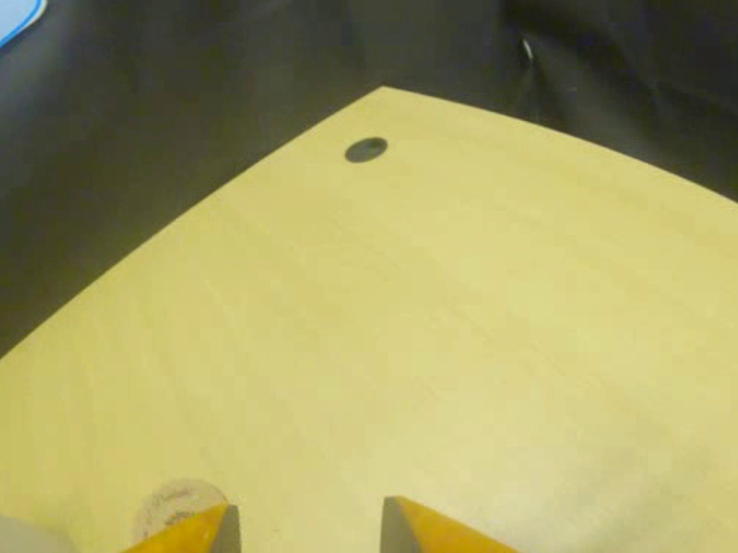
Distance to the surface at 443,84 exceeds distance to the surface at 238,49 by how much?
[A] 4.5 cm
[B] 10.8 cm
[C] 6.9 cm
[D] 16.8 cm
[D]
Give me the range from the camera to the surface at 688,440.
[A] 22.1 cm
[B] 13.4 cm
[A]
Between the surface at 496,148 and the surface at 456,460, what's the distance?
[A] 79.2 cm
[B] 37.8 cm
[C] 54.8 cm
[B]
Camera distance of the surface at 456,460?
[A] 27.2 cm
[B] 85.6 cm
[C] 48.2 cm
[A]
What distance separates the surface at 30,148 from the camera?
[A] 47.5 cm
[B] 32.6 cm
[A]
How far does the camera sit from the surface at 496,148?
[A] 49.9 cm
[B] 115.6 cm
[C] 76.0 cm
[A]
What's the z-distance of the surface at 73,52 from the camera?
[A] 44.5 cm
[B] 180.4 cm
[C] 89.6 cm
[A]
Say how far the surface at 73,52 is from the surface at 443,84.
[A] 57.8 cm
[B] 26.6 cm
[A]
